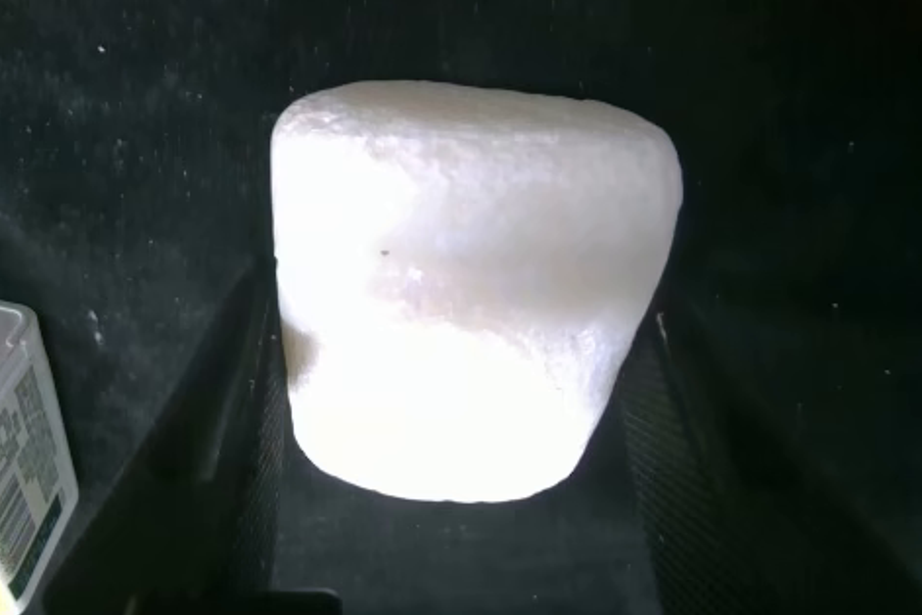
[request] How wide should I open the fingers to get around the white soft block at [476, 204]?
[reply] I'd put it at 6.3 cm.
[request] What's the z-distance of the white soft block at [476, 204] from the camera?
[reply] Estimated at 9.6 cm.
